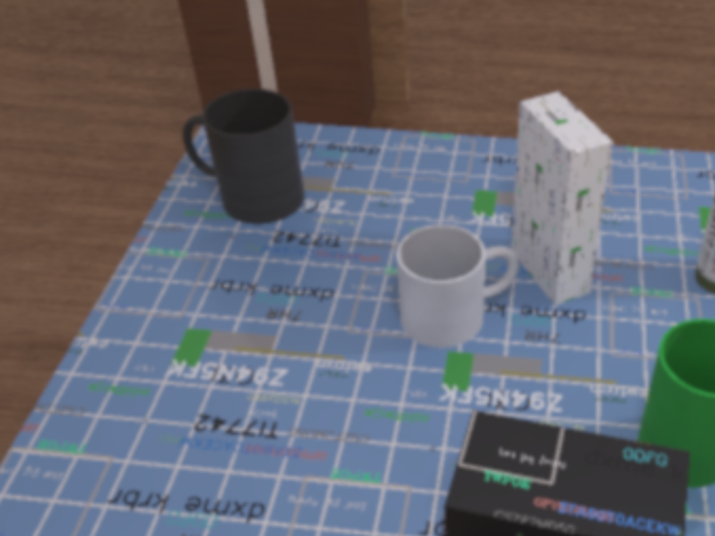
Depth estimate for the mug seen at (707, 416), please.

Its depth is about 612 millimeters.

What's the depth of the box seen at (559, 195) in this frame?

I'd say 760 millimeters.

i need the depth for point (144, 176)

Looks like 2091 millimeters.

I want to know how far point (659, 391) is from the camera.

It's roughly 638 millimeters from the lens.

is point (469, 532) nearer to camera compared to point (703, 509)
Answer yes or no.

yes

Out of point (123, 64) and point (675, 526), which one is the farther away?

Point (123, 64), I'd say.

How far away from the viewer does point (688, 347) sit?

It's roughly 672 millimeters from the lens.

